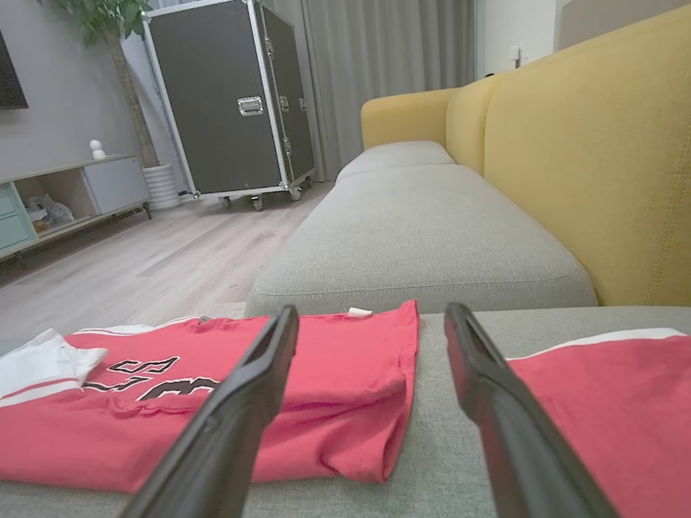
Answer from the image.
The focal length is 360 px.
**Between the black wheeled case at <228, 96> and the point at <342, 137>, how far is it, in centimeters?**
129.3cm

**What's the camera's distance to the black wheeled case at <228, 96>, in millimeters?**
2441mm

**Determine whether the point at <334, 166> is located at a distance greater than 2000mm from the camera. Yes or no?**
yes

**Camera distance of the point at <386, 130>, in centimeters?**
262.2cm

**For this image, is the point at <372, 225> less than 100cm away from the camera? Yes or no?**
yes

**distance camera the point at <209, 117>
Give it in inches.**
98.6in

